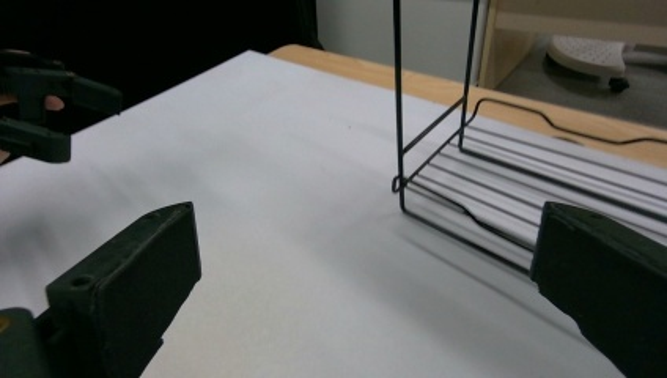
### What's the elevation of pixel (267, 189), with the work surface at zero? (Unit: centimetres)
0.0 centimeters.

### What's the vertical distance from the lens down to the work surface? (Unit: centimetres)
23.2 centimeters.

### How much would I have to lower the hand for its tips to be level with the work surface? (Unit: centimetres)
15.0 centimeters.

